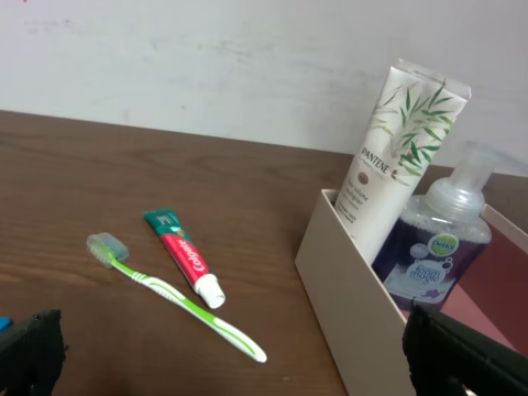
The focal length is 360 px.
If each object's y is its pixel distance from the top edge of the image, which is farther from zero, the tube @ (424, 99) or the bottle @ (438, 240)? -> The bottle
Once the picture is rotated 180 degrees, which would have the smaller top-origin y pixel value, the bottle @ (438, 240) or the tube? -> The bottle
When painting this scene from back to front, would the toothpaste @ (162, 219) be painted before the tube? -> Yes
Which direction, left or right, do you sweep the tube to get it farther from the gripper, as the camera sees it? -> Right
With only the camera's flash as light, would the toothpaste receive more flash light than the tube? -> No
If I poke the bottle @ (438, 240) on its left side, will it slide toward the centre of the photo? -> No
